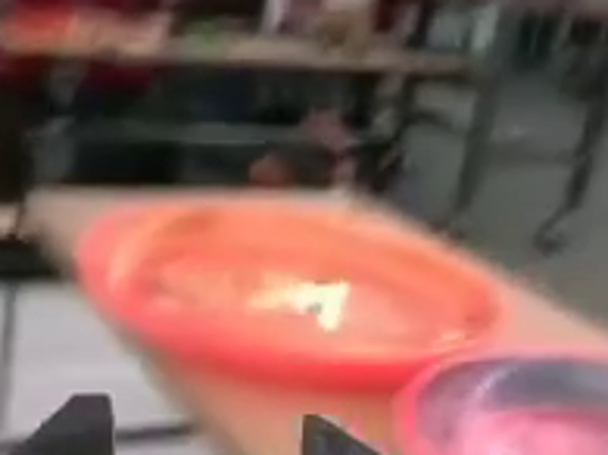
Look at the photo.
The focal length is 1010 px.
Say how far point <213, 169> is from point <441, 188>. Give it in feet. No need to be exact. Number only.
Answer: 4
Calculate the distance from point <562, 238> to point <428, 319>. Give it in feet. No need to be exact. Number only.
Answer: 13
Point <113, 229> or point <562, 238>, which one's closer?
Answer: point <113, 229>
What's the camera depth reading for point <438, 79> in feet? No need to be exact. Number only.
Answer: 12
